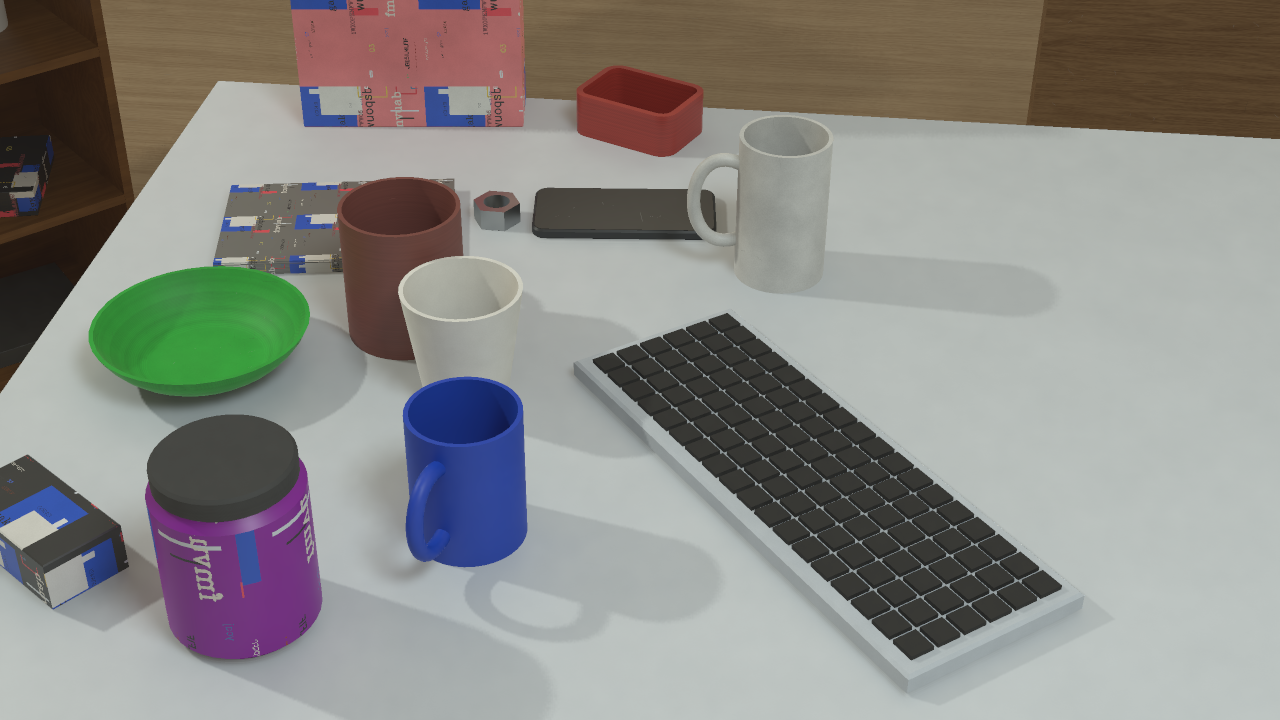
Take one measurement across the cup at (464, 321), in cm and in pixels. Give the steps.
Physical span ≈ 7.1 cm
Edges: (406, 321), (517, 321)
Apparent span = 517 - 406 = 111 px
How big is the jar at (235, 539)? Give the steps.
Physical span ≈ 13.5 cm
Edges: (213, 416), (257, 656)
Apparent span = √((257 - 213)² + (656 - 416)²) = 244 px
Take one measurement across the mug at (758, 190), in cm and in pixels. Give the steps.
Physical span ≈ 12.5 cm
Edges: (751, 287), (764, 117)
Apparent span = √((764 - 751)² + (287 - 117)²) = 170 px
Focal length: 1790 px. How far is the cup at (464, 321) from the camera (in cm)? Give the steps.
Depth = focal length · physical span / apparent span = 1790 · 7.1 / 111 = 114.5 cm
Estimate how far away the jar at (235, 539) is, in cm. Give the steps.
Depth = focal length · physical span / apparent span = 1790 · 13.5 / 244 = 99.0 cm
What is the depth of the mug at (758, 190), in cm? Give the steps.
Depth = focal length · physical span / apparent span = 1790 · 12.5 / 170 = 131.6 cm
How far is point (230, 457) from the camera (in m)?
0.961
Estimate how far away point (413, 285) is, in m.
1.181
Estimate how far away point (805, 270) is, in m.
1.310
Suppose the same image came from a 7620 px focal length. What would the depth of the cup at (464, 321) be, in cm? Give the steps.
Depth = focal length · physical span / apparent span = 7620 · 7.1 / 111 = 487.4 cm
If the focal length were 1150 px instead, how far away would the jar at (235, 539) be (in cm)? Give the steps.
Depth = focal length · physical span / apparent span = 1150 · 13.5 / 244 = 63.6 cm
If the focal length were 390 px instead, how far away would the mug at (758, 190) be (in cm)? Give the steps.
Depth = focal length · physical span / apparent span = 390 · 12.5 / 170 = 28.7 cm
